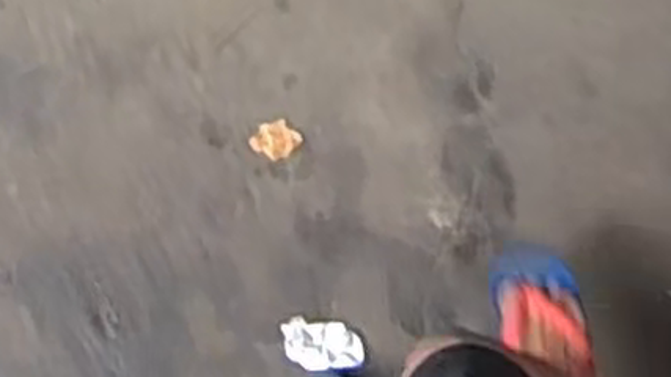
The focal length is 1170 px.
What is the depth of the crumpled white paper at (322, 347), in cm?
146.9
